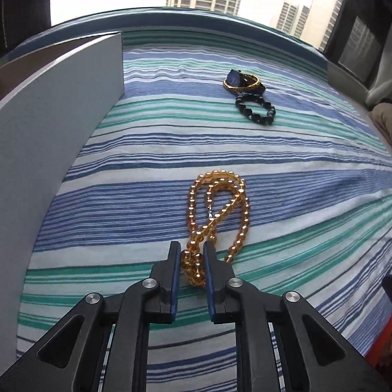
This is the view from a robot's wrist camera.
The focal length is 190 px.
**Let me know the depth of the grey box wall at (41, 136). Answer in a sentence.**
Seen from the camera, the grey box wall at (41, 136) lies at a depth of 10.2 cm.

**Is point (260, 139) nearer to the point the photo was taken from than point (160, 352)? (Y/N)**
N

**I'd like to know how much farther point (214, 163) is than point (194, 189) from where the camera is. Answer in a sentence.**
How much farther point (214, 163) is than point (194, 189) from the camera: 2.4 cm.

**Is point (211, 123) more distant from the camera than 30 cm? (Y/N)**
N

**Along the camera's optical axis, how much farther is point (210, 77) than point (270, 156)? Answer in a sentence.**
Along the optical axis, point (210, 77) lies beyond point (270, 156) by 9.6 cm.

